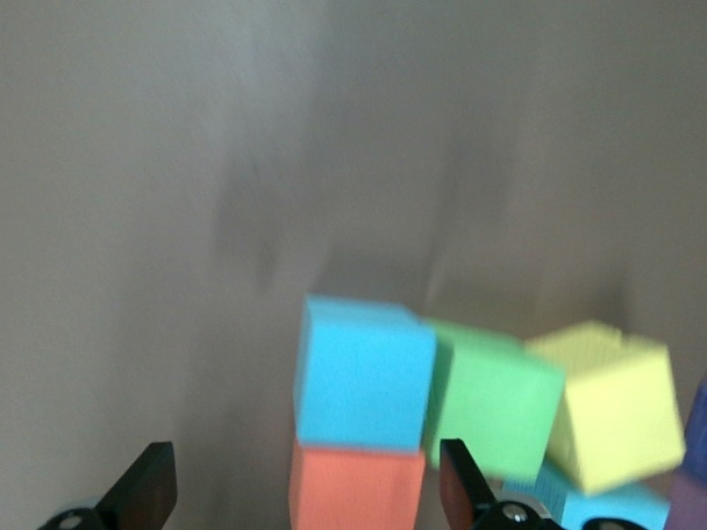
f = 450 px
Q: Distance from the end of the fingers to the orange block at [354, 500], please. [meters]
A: Close to 0.066 m.
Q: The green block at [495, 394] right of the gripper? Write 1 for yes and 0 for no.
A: 1
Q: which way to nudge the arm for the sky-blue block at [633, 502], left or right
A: Right.
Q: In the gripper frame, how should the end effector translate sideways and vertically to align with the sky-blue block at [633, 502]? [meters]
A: Move the gripper 0.169 m to the right and 0.067 m down.
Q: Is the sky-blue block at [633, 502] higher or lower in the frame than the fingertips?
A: In the frame, the sky-blue block at [633, 502] appears lower than the fingertips.
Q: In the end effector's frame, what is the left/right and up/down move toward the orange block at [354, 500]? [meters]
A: In the tool frame, pointing the fingers straight at the orange block at [354, 500] calls for a shift of 0.019 m to the right and 0.048 m down.
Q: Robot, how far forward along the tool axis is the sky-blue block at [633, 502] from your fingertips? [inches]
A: 2.6 in or so.
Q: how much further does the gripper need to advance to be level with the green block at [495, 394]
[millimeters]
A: Something like 55 mm.
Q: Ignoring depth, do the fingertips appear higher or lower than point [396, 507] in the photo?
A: The fingertips are higher in the photo.
